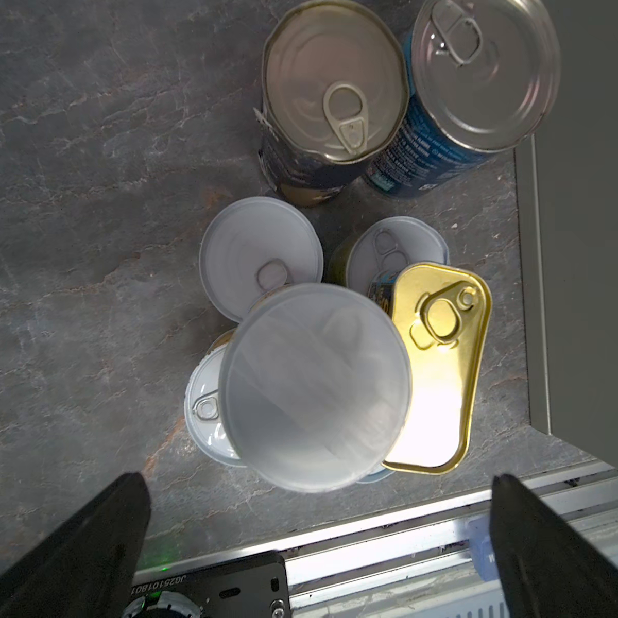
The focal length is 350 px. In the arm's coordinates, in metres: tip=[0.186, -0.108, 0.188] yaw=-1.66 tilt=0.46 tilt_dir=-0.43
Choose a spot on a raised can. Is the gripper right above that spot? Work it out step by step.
Raised can: pixel (316, 384)
Spot straight below the gripper: (296, 445)
Error right in the image ≈ 0.008 m
Error up in the image ≈ 0.020 m
Image right, in the arm's axes = (cos(yaw), sin(yaw)) = (cos(-1.66), sin(-1.66)) = (-0.089, -0.996)
Image up, in the arm's axes = (-sin(yaw), cos(yaw)) = (0.996, -0.089)
Move = error right × image right + error up × image up = 0.008 × (-0.089, -0.996) + 0.020 × (0.996, -0.089) = (0.019, -0.010) m
New position = tip + move = (0.186, -0.108) + (0.019, -0.010) = (0.205, -0.118) m
Length of the move = √(0.019² + (-0.010)²) = 0.021 m
Lined up (within 0.02 m)? 0.021 ≥ 0.02, so no
